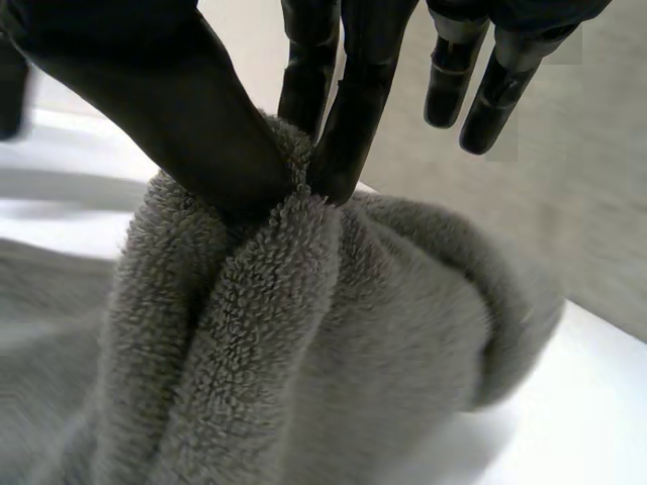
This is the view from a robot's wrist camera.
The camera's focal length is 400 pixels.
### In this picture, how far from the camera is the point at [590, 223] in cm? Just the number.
61.2

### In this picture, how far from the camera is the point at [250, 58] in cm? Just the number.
81.8

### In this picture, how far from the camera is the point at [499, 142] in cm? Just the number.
71.0

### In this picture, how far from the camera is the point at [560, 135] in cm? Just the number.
64.0

